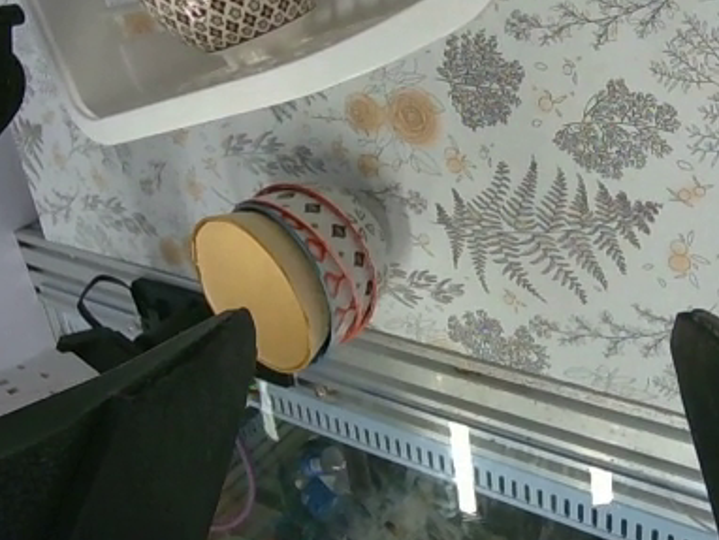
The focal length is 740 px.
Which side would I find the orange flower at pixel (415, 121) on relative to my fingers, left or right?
Left, judging by the image.

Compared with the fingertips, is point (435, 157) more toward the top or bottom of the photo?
Point (435, 157) is nearer the top of the photo than the fingertips.

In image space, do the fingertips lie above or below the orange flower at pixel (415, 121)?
The fingertips appear below the orange flower at pixel (415, 121) in the image.

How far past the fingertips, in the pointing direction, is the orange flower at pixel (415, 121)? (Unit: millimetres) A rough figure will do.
Something like 275 mm.

